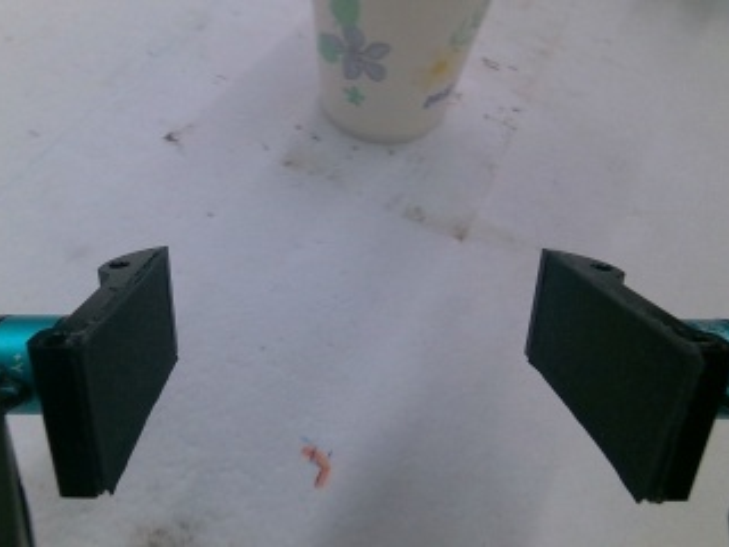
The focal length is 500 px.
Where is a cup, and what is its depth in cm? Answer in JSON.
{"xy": [392, 42], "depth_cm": 15.5}
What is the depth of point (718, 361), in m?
0.07
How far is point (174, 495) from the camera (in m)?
0.13
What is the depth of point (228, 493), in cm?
13.3
